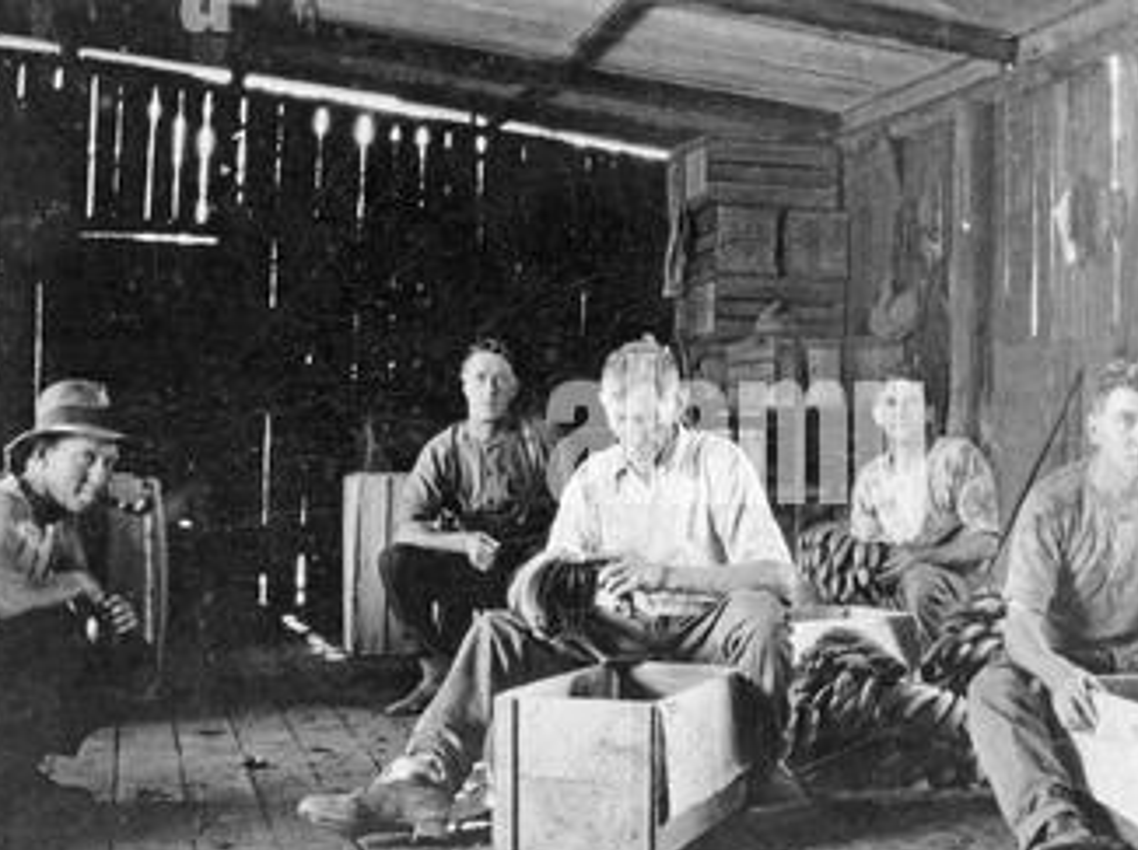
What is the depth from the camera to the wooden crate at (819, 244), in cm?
584.0
